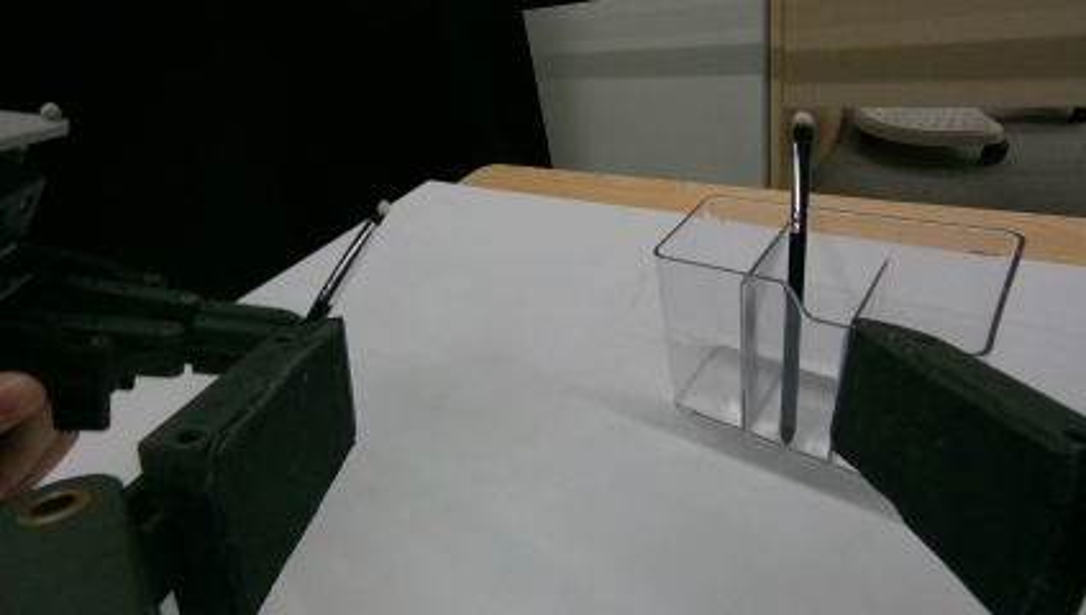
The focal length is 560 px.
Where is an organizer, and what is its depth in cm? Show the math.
Pixel: (910, 272)
Endpoints: (815, 456), (844, 211)
Size in the image = sqrt((844 - 815)^2 + (456 - 211)^2) = 247 px
True size ≈ 11.3 cm
Depth = focal length * true size / size in the image = 560 * 11.3 / 247 = 25.6 cm
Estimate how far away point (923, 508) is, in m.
0.08
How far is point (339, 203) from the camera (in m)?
1.42
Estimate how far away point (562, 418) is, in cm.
32.2
